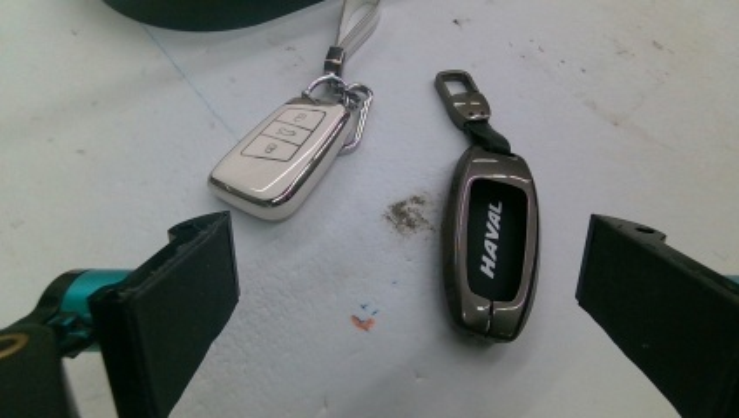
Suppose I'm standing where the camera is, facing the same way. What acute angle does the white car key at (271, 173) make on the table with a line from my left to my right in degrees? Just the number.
60
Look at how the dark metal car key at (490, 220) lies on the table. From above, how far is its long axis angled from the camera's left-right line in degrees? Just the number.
85
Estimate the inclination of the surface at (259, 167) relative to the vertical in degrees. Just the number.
81
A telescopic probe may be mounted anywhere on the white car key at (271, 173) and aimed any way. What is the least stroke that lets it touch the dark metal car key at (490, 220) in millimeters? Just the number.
36
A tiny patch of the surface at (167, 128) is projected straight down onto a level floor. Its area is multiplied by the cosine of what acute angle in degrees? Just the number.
0
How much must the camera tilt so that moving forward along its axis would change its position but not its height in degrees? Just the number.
59
